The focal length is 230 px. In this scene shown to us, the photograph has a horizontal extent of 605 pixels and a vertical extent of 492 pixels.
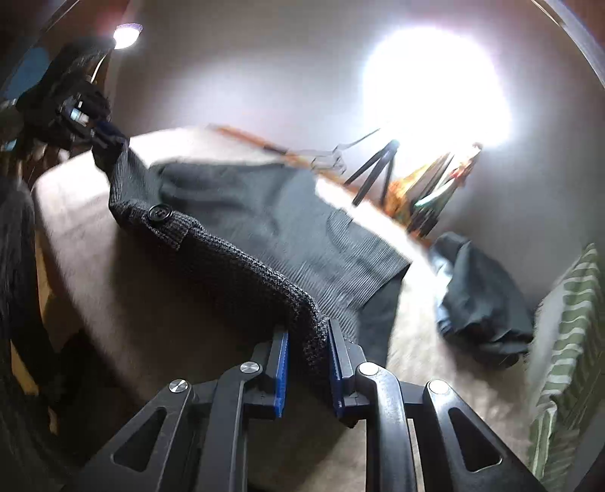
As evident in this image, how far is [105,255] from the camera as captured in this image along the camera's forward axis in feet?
0.60

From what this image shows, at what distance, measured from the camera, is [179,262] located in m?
0.13

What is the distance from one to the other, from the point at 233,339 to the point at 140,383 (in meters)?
0.10

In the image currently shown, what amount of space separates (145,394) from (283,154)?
59.9 cm

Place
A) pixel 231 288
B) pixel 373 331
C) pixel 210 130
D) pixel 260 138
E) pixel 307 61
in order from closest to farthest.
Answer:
pixel 231 288 < pixel 373 331 < pixel 307 61 < pixel 210 130 < pixel 260 138

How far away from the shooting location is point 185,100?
2.284 feet

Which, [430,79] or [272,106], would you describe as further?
[272,106]

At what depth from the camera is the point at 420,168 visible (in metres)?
0.50

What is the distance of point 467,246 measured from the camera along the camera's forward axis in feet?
1.16

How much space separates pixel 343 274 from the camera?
29.8cm

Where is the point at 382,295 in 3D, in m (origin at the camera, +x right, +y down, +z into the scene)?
(0.108, 0.047, 0.313)

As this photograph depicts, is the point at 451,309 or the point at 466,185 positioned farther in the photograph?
the point at 466,185

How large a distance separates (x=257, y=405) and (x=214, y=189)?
0.28 metres

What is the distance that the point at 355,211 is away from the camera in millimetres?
493

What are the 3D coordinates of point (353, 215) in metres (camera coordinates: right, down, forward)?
(0.101, -0.095, 0.472)

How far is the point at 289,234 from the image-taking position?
0.31 m

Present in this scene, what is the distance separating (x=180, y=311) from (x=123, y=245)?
0.357ft

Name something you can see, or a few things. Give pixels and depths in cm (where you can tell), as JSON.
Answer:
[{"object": "small black tripod", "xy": [378, 167], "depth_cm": 48.7}, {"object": "pants", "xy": [265, 227], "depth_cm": 28.1}, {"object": "blanket", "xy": [95, 265]}, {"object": "bright lamp", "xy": [435, 91], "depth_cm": 34.3}, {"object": "button", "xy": [159, 214], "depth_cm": 13.2}, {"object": "green striped cloth", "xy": [567, 341]}]
